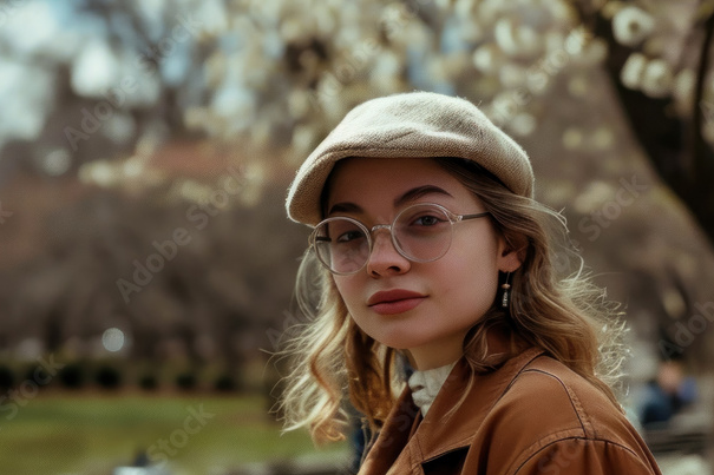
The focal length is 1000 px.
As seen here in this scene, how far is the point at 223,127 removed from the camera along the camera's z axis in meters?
8.12

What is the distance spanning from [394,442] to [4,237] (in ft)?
83.4

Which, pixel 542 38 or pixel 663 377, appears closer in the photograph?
pixel 542 38

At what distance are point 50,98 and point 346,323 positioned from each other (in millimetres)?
19913

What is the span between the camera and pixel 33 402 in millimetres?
24635

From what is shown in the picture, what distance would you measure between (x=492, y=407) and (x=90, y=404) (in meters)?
24.0

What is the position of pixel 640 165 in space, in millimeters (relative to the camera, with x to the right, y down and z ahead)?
(3279, -839, 11374)

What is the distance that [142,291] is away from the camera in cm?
2607

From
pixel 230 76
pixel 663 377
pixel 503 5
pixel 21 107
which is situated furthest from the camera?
pixel 21 107

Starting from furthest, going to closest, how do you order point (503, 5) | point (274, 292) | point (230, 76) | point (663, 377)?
1. point (274, 292)
2. point (663, 377)
3. point (230, 76)
4. point (503, 5)

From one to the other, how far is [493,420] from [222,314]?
80.7 feet

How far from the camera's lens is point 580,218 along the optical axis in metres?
16.9

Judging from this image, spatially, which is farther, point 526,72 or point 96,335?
point 96,335

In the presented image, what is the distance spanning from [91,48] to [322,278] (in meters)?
16.5

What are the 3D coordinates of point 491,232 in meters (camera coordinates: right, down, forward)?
(0.27, -0.01, 1.95)

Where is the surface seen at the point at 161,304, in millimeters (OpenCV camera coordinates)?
(-5042, 1752, 26284)

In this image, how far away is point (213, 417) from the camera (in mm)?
22288

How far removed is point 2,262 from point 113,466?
1305cm

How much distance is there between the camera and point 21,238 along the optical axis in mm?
25814

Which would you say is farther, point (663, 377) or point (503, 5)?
point (663, 377)

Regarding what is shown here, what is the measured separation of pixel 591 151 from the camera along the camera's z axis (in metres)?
13.5

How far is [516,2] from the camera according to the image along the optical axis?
6.06 metres

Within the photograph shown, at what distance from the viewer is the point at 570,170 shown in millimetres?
13304
